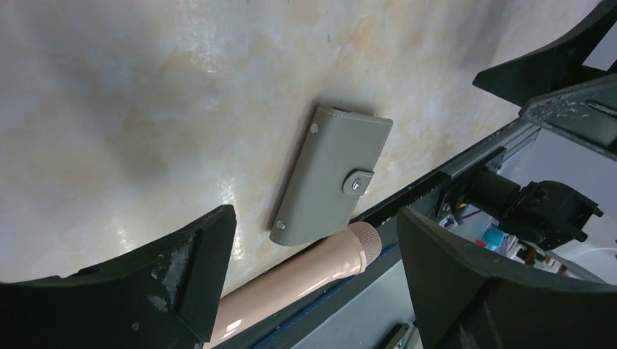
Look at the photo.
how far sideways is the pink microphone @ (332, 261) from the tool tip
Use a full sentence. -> The sideways correction needed to align the end effector with the pink microphone @ (332, 261) is 1.7 centimetres to the right.
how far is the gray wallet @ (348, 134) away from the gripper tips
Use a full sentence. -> The distance separating the gray wallet @ (348, 134) from the fingertips is 8.1 centimetres.
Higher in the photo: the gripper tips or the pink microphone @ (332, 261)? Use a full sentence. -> The gripper tips are higher in the photo.
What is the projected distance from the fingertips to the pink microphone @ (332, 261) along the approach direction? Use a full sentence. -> For the fingertips to be even with the pink microphone @ (332, 261), the arm must advance 4.2 centimetres.
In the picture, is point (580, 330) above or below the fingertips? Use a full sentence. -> In the picture, point (580, 330) is below the fingertips.
